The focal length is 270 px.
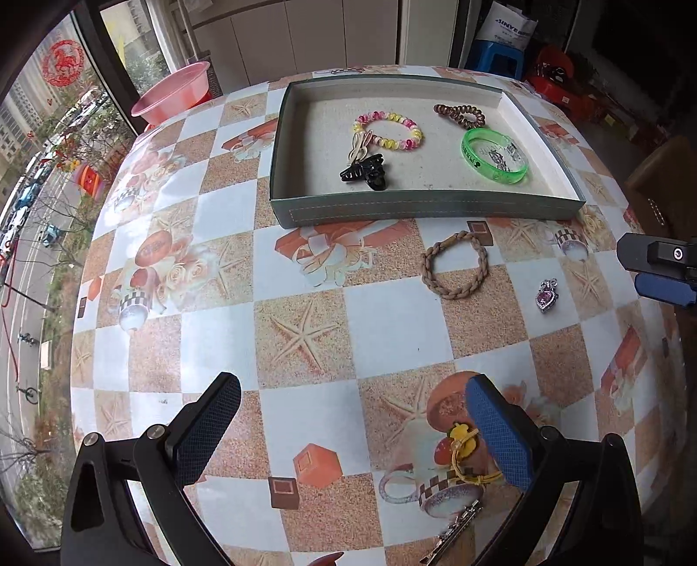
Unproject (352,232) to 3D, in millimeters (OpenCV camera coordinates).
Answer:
(1, -51, 205)

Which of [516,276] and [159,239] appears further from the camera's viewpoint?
[159,239]

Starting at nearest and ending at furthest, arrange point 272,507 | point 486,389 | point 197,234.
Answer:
point 486,389
point 272,507
point 197,234

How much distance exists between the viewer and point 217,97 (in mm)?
1008

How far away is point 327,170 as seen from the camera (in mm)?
225

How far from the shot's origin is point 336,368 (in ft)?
0.56

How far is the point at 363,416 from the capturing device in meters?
0.16

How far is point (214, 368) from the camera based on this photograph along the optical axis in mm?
171

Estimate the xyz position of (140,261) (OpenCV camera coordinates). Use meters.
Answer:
(-0.212, -0.037, 0.207)

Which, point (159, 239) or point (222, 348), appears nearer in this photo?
point (222, 348)

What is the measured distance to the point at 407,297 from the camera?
18.5 centimetres

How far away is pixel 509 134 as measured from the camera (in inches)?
9.86

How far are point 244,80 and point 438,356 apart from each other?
5.733 ft

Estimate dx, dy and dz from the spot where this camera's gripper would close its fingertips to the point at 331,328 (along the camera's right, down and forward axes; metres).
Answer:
(-0.013, -0.014, 0.049)

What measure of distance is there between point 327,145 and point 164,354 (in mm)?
244

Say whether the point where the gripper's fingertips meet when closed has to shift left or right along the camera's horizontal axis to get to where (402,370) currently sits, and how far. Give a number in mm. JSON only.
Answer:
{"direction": "right", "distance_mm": 33}

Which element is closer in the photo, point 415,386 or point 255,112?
point 415,386

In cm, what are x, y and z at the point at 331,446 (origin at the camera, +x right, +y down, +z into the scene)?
(-1.3, 9.4, 15.2)

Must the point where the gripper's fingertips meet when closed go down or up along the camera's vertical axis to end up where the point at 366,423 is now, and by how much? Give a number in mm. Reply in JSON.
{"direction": "down", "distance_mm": 45}

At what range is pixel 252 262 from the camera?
0.653 feet

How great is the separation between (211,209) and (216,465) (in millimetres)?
220

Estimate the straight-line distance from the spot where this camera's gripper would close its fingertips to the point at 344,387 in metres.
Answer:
0.04

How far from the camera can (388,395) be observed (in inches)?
6.41

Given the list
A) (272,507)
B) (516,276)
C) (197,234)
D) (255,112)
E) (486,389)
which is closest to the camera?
(486,389)

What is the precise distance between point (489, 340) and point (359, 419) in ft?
0.35

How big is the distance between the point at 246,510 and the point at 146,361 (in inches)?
5.63

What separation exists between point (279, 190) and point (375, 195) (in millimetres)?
77
